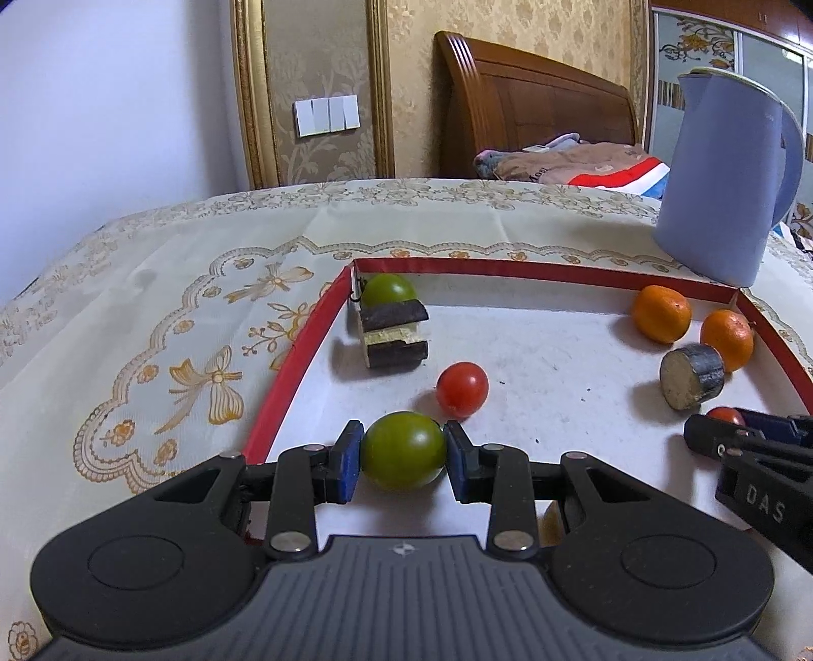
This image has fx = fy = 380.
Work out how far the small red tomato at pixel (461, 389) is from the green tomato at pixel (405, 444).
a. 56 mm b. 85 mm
a.
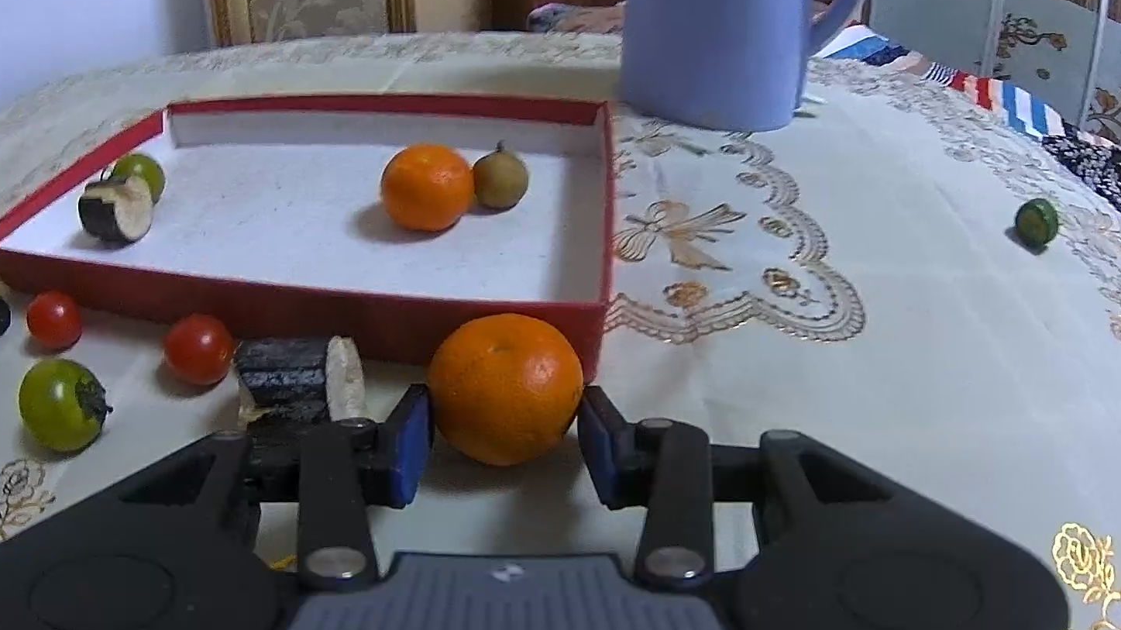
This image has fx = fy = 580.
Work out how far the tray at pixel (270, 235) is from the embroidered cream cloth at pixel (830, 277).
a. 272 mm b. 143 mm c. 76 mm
a.
